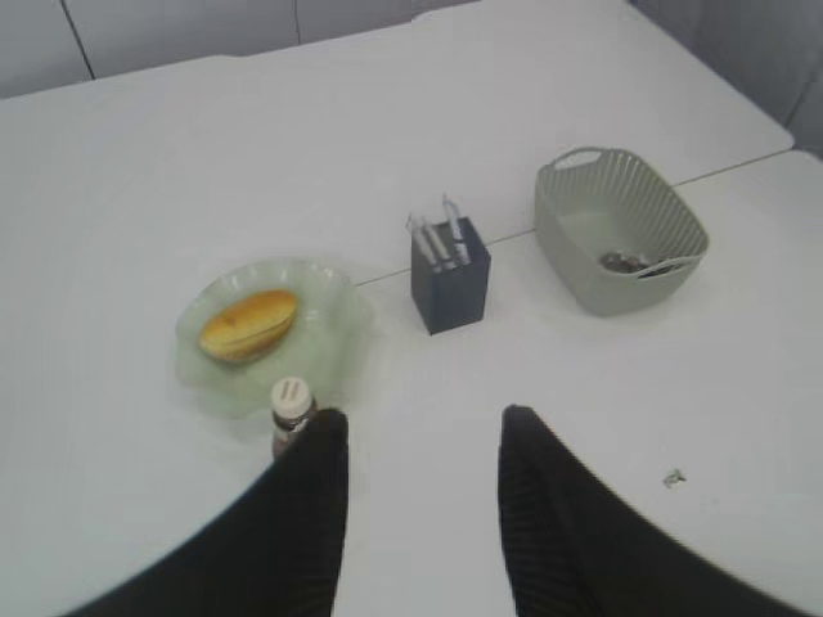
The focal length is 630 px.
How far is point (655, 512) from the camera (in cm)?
61.9
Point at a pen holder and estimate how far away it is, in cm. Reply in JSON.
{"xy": [450, 296], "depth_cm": 71.1}
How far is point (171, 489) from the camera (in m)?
0.639
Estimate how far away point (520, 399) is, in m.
0.700
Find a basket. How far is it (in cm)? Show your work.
Position in the image: (601, 202)
Edge pixels: (555, 268), (667, 186)
Apparent size = √((667 - 555)² + (268 - 186)²) = 139 px
True size ≈ 17.7 cm
Distance from the camera = focal length · true size / apparent size = 630 · 17.7 / 139 = 80.2 cm
